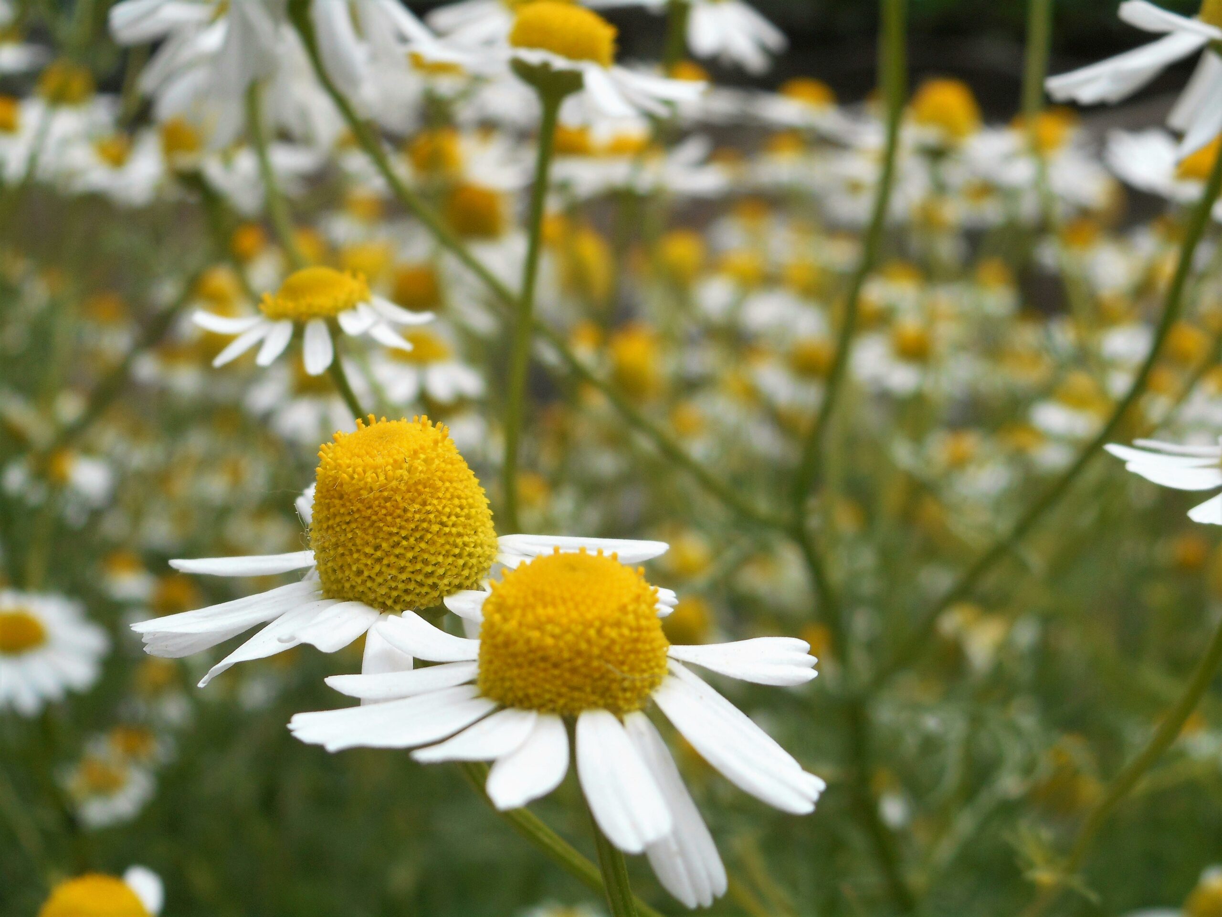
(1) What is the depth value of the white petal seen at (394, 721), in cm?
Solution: Around 7.0 centimetres.
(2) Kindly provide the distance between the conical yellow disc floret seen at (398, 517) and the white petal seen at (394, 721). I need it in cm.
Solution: Best guess: 1.3 centimetres.
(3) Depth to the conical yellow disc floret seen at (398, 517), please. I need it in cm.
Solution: Around 8.0 centimetres.
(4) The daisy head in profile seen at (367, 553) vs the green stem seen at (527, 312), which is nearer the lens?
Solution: Closer: the daisy head in profile
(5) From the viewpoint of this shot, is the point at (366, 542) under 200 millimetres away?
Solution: Yes
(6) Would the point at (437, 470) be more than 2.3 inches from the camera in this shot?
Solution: Yes
